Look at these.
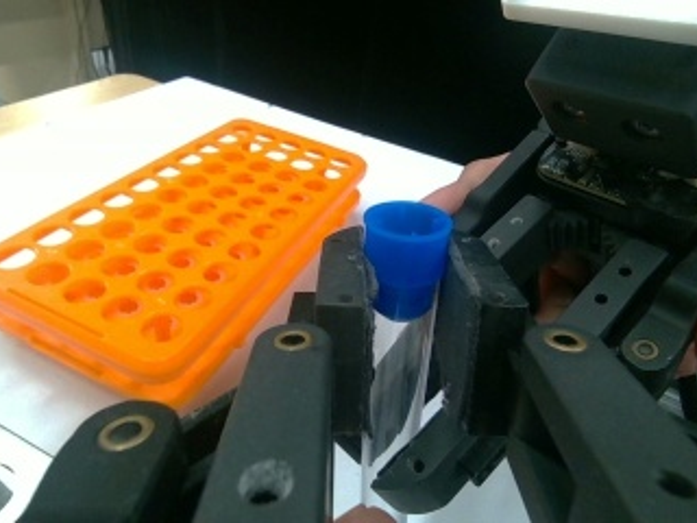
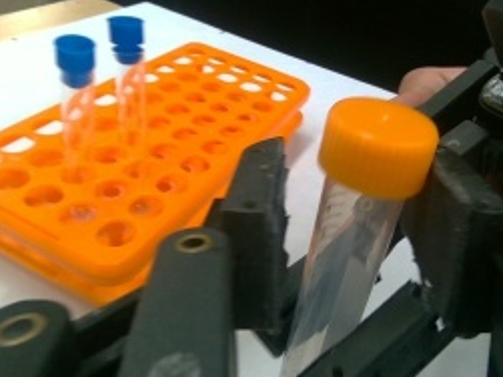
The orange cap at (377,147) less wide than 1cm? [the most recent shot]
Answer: No
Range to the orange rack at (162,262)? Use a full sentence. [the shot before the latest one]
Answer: The z-distance from the camera to the orange rack at (162,262) is 24.5cm.
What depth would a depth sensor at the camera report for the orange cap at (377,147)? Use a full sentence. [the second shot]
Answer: In camera coordinates, the orange cap at (377,147) has a depth of 8.0cm.
